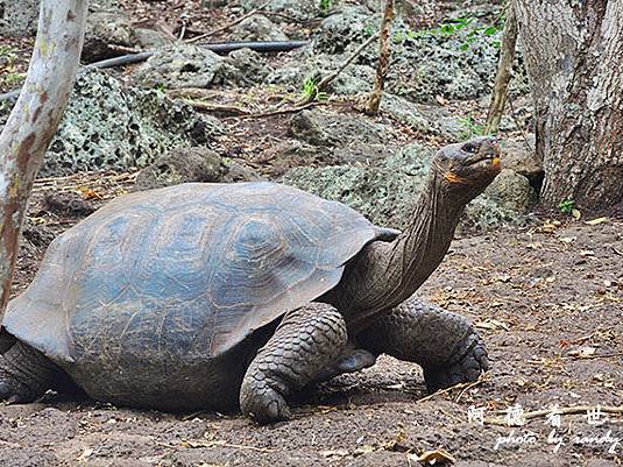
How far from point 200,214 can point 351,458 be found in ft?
6.90

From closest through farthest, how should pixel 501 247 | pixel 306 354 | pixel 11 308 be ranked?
pixel 306 354 < pixel 11 308 < pixel 501 247

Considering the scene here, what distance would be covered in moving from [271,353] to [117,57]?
18.0 m

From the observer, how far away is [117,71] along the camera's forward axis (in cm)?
2341

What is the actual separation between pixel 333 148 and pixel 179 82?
14.1 ft

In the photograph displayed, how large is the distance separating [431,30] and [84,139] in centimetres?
1100

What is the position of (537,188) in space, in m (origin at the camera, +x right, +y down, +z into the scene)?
(1.60, -0.32, 14.58)

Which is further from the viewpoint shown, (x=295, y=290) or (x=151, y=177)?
(x=151, y=177)

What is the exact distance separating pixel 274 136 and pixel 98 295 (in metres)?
11.2

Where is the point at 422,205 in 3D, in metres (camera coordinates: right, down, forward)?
(0.34, -0.09, 6.44)

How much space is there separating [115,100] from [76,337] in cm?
930

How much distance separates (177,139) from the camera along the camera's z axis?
1759cm

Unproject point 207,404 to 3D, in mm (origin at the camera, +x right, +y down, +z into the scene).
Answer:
(-369, 610, 7352)

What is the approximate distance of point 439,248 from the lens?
6.60 m

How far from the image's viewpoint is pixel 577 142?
13538mm

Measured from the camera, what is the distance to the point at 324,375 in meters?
7.15

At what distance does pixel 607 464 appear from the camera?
5.06 metres

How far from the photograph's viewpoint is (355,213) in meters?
7.68

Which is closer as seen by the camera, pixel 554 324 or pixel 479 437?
pixel 479 437

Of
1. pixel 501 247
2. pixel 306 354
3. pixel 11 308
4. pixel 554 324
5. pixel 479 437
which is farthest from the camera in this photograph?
pixel 501 247

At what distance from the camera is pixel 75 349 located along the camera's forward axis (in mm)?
7391

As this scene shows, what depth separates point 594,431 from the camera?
5507 millimetres

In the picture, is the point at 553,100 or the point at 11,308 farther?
the point at 553,100
